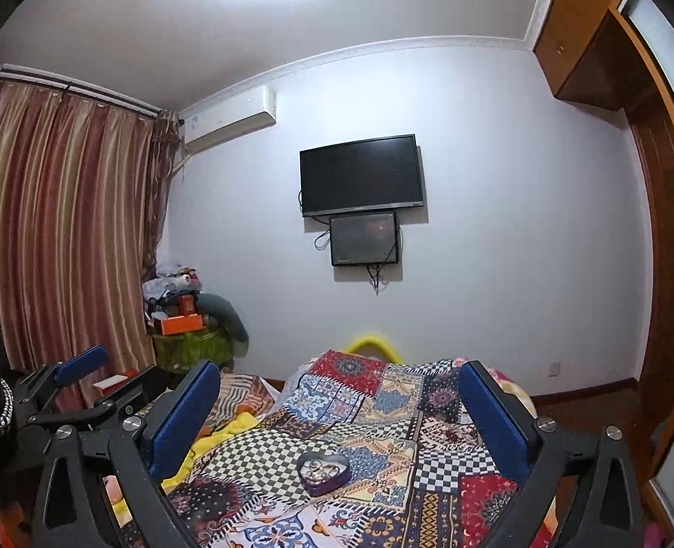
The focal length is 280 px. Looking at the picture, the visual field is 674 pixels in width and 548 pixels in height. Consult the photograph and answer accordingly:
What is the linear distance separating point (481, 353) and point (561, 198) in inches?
42.88

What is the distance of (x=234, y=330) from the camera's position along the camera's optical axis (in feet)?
6.16

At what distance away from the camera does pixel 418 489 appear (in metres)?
0.37

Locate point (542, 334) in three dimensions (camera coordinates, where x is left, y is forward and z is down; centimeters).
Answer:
(-126.5, 136.7, 35.9)

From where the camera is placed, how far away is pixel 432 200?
1537mm

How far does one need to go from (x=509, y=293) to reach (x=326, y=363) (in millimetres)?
1158

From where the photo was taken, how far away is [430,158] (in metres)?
1.52

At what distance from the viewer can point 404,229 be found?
1599 mm

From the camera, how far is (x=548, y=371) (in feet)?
4.46

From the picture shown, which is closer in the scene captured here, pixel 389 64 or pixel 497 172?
pixel 497 172

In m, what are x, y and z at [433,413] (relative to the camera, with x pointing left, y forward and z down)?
(-0.291, 0.740, 0.416)

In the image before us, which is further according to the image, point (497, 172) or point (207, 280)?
point (207, 280)

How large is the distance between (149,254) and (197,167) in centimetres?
83.3

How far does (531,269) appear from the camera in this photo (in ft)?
4.51

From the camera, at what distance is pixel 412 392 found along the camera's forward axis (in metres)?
0.86

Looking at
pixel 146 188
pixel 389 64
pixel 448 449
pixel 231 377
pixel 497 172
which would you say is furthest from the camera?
pixel 146 188

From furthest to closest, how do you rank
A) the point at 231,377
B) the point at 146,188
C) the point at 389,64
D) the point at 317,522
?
the point at 146,188, the point at 389,64, the point at 231,377, the point at 317,522

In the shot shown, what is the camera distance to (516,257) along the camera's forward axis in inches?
55.18

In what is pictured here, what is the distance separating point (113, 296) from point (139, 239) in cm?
51.3

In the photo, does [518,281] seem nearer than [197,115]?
Yes

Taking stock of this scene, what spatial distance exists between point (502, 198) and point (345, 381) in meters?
1.33

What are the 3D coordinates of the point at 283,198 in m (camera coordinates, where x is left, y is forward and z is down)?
(0.355, 1.824, -0.506)

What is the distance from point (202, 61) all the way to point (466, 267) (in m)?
2.31
